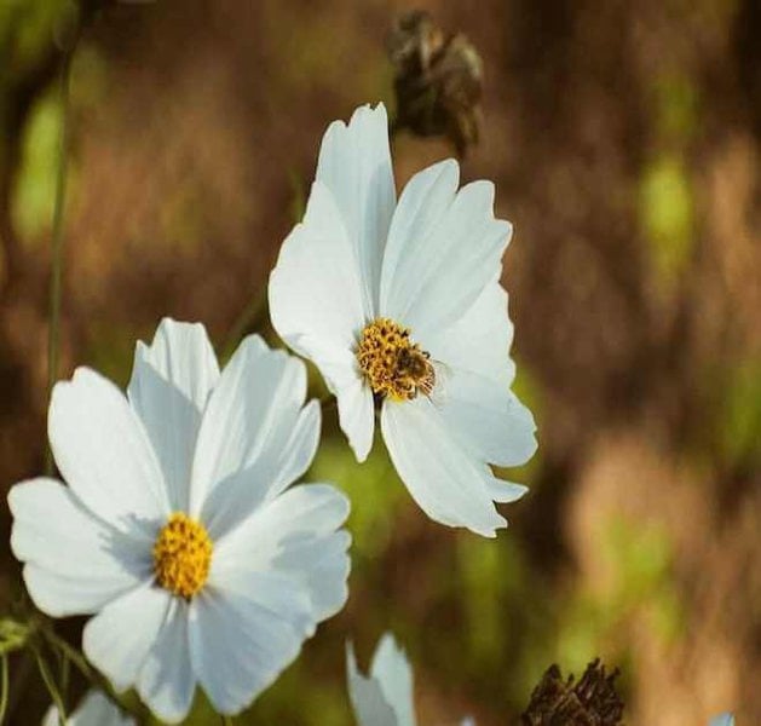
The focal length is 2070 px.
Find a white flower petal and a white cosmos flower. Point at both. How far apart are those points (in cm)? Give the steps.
White flower petal: pixel (362, 188), depth ≈ 35.2 cm
White cosmos flower: pixel (407, 322), depth ≈ 36.8 cm
Offset in the image plane ≈ 2.4 cm
Depth offset = 36.8 - 35.2 = 1.6 cm
Total distance = √(offset in the image plane² + depth offset²) = √(2.4² + 1.6²) = 2.9 cm
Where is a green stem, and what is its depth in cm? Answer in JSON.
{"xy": [59, 235], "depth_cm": 39.0}
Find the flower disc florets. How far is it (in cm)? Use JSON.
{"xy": [182, 555], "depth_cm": 33.6}
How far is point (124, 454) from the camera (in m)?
0.34
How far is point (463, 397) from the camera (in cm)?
36.8
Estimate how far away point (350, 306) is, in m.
0.36
